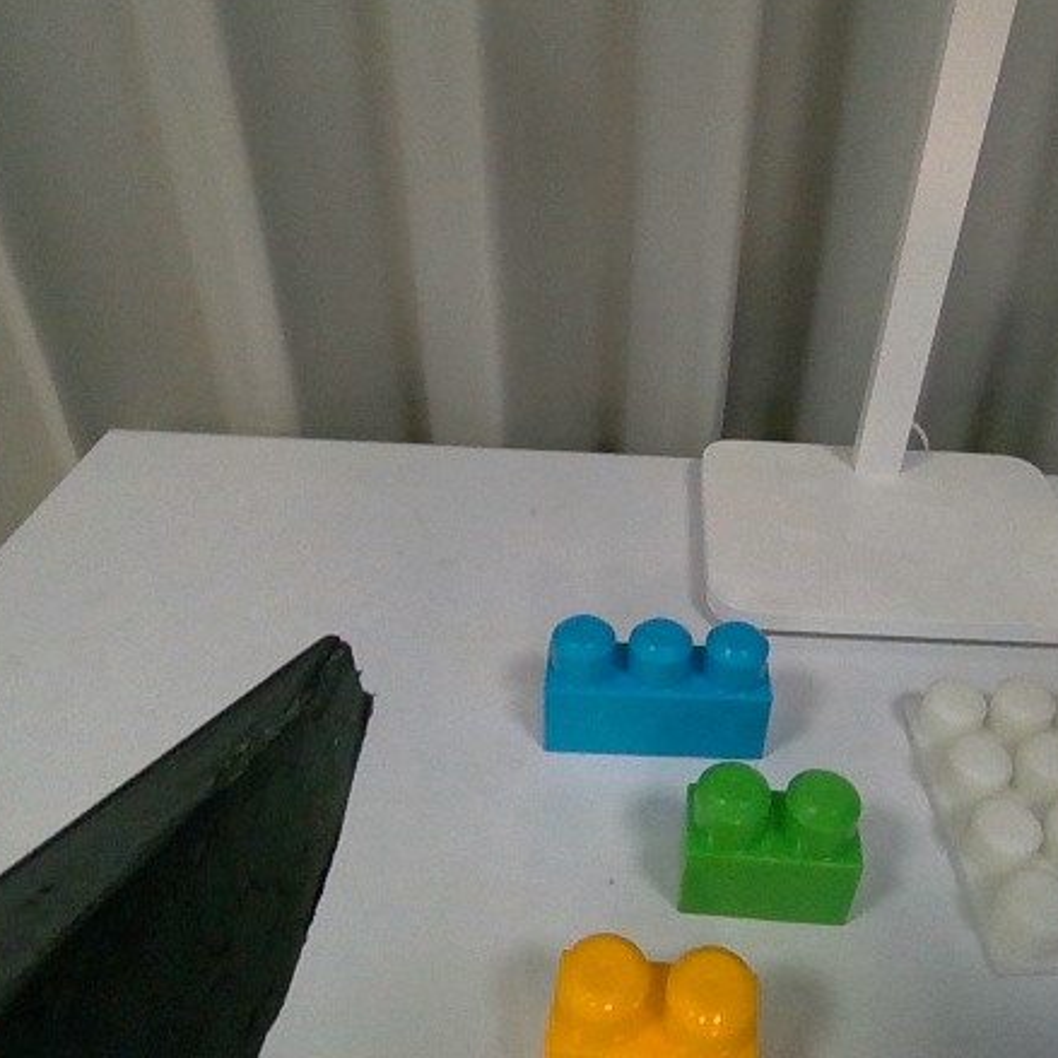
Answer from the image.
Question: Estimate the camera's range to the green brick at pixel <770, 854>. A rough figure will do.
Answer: 344 mm

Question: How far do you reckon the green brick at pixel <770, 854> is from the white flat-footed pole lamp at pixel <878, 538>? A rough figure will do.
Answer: 250 mm

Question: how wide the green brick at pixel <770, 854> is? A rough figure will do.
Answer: 63 mm

